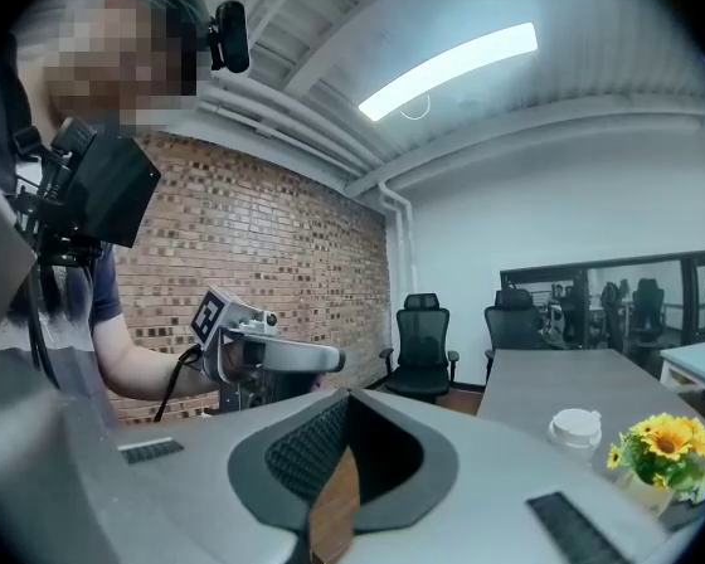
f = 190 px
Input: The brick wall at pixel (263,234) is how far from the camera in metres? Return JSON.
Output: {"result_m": 1.32}
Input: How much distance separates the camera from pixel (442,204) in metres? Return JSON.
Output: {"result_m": 2.06}
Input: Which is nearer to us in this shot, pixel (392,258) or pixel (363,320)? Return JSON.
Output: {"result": "pixel (363,320)"}
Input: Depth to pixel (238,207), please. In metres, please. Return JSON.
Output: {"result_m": 1.19}
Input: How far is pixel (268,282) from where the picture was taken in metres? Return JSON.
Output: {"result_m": 1.32}
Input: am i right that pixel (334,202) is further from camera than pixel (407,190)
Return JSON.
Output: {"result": false}
